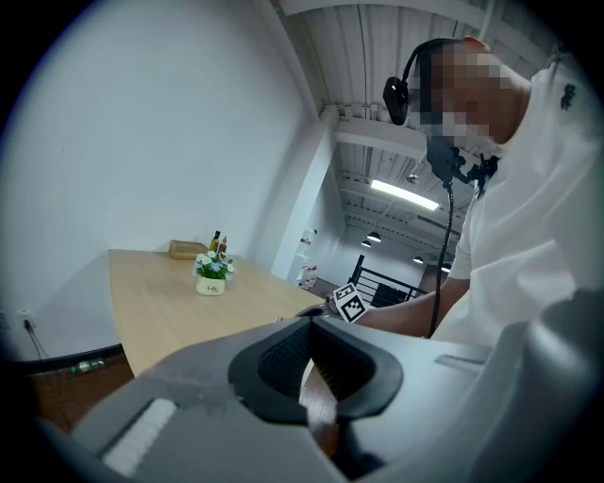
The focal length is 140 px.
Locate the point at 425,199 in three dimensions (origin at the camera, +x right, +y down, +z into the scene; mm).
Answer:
(1842, -671, 1761)

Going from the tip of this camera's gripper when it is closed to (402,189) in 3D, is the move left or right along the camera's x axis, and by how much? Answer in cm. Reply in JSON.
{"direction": "right", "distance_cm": 148.3}

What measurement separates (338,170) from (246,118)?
2.44 m

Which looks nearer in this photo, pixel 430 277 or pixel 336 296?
pixel 336 296

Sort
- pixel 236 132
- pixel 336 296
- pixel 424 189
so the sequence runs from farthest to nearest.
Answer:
1. pixel 424 189
2. pixel 236 132
3. pixel 336 296

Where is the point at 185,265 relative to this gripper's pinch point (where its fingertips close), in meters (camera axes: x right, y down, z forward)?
(-0.677, 0.072, 0.553)

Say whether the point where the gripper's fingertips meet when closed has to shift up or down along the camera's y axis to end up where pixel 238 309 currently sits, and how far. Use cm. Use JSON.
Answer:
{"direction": "down", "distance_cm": 22.3}

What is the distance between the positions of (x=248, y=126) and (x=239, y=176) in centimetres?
40.4

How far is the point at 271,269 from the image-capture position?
152.1 cm

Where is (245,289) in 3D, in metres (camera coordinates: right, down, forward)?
(-0.323, 0.252, 0.732)

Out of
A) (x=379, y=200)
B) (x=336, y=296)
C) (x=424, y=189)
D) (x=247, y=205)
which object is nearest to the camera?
(x=336, y=296)

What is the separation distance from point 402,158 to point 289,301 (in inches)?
107.42

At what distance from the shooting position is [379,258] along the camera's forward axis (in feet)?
13.95

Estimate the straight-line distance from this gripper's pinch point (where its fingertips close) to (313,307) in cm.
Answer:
31.0

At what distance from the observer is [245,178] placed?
108.8 cm

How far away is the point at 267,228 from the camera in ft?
5.13

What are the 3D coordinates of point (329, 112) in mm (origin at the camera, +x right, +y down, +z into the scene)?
(318, -1665, 1432)

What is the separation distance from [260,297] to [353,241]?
400.1 centimetres

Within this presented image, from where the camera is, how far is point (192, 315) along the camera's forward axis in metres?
0.38

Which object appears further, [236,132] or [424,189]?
[424,189]

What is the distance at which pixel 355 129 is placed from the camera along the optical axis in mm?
1562

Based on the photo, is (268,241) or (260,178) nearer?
(260,178)

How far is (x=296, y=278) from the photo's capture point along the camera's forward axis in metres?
2.28

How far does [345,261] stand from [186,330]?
14.186ft

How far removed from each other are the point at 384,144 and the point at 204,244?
2.27 metres

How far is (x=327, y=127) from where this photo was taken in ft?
4.71

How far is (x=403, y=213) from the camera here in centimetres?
342.0
